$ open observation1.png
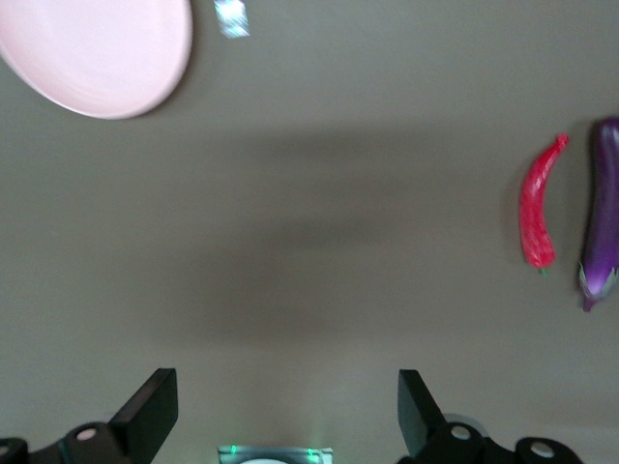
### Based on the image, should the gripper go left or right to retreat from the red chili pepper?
left

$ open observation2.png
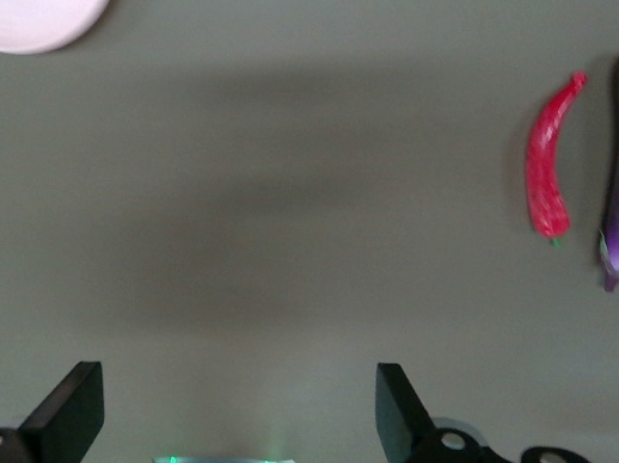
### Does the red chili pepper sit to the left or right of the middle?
right

